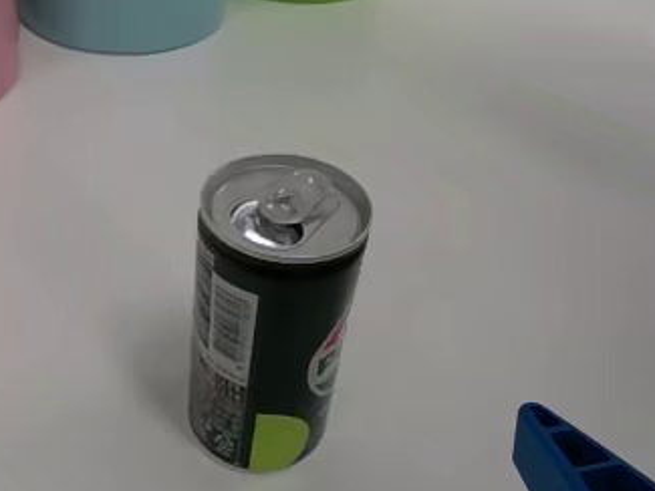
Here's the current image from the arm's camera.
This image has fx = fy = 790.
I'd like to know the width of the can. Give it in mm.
48
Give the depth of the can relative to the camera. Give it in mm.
234
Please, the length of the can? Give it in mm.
115
